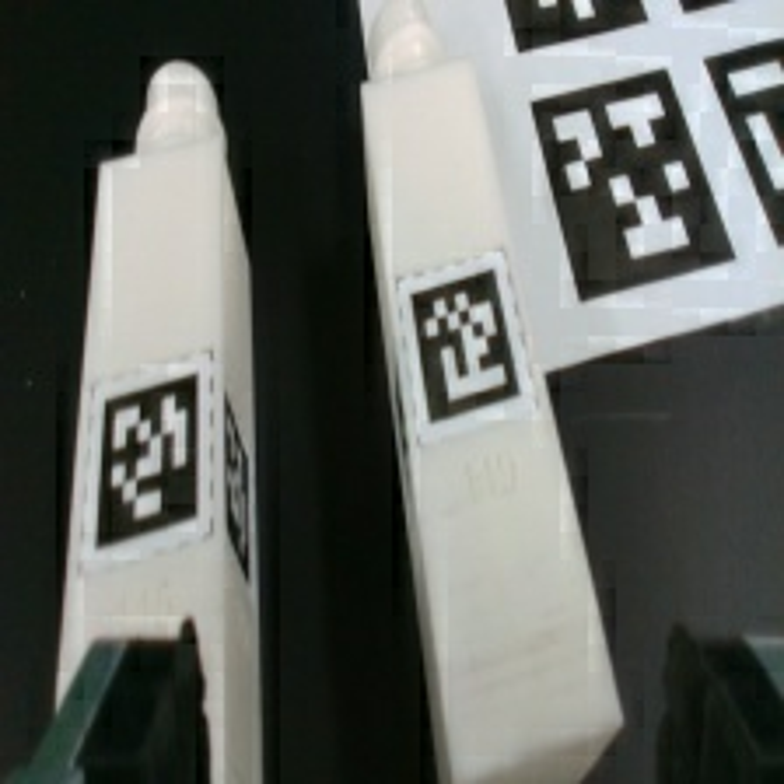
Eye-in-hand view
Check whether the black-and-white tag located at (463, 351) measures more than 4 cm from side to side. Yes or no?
No.
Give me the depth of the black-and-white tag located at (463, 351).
0.120 m.
